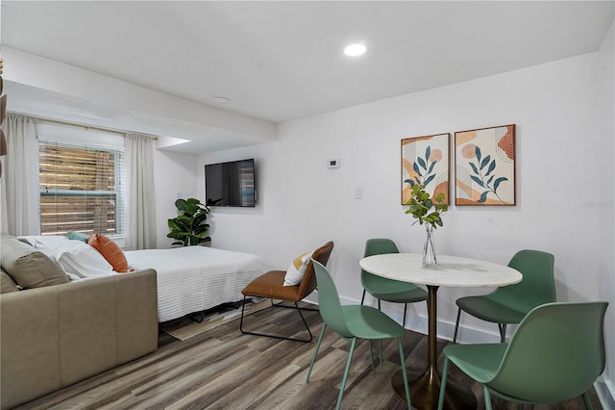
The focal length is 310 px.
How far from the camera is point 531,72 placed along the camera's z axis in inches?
94.8

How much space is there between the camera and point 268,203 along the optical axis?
14.0 ft

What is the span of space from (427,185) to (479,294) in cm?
106

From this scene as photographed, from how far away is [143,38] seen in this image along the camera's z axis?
199 cm

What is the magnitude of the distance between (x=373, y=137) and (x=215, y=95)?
1667 mm

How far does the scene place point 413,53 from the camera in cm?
221

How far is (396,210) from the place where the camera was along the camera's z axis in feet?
10.1

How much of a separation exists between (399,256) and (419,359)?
83cm

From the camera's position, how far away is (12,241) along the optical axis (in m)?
2.52

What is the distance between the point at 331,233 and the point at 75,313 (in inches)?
96.0

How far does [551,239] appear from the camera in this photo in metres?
2.35

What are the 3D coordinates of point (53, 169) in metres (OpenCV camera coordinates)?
(-3.26, -0.45, 3.94)

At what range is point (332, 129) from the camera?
11.7 feet

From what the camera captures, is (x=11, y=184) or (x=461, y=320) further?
(x=11, y=184)

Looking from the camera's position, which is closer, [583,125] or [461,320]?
[583,125]

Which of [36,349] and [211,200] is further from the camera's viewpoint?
[211,200]

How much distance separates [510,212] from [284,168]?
255 cm

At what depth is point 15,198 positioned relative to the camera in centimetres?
350

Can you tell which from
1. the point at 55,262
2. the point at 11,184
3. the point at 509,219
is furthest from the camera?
the point at 11,184

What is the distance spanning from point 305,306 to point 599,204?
111 inches

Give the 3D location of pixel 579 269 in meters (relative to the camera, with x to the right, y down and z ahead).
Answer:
(1.99, 0.47, 2.24)

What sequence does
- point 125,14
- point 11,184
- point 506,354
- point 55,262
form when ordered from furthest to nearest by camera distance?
point 11,184 → point 55,262 → point 125,14 → point 506,354

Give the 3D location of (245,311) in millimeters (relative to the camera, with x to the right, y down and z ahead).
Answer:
(-696, 1193, 3451)
